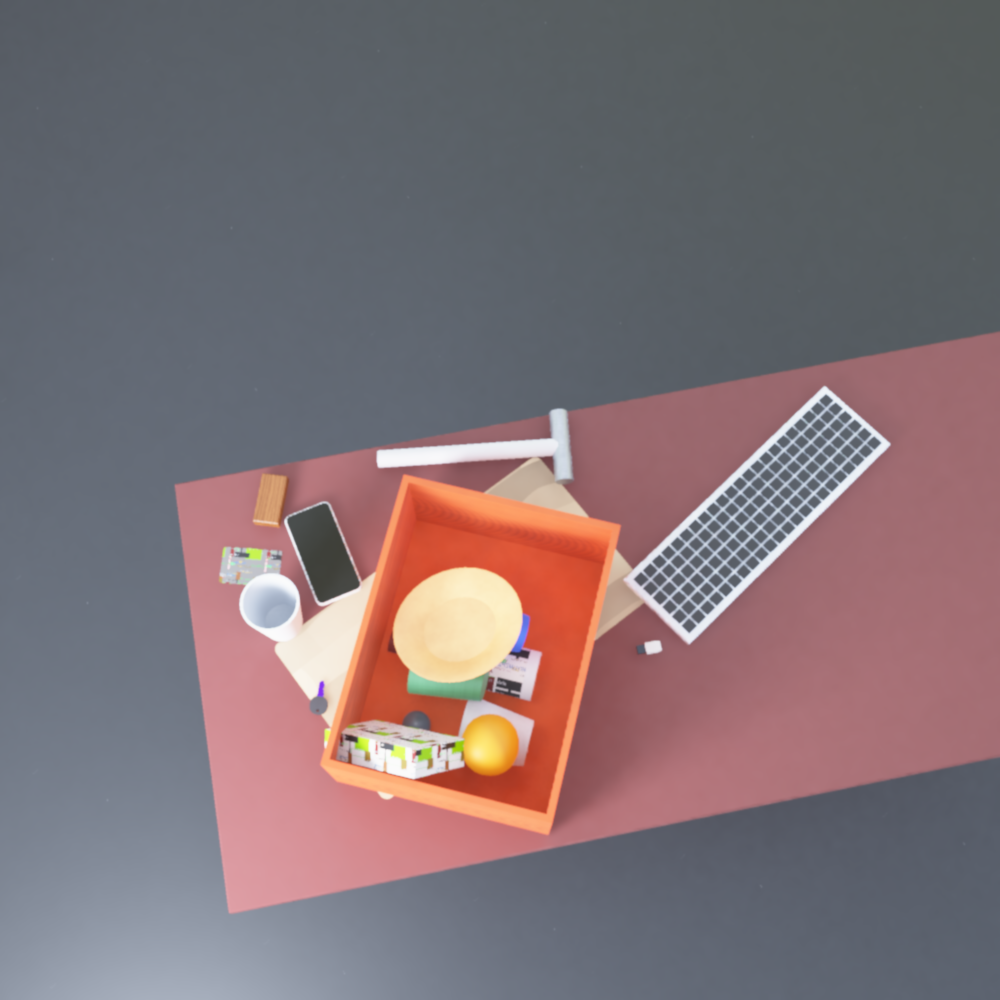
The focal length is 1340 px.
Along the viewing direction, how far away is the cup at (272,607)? Approximately 1.92 m.
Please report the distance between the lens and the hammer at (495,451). 1.98 m or so.
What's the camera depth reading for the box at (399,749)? Approximately 1.67 m.
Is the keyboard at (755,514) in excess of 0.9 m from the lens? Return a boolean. true
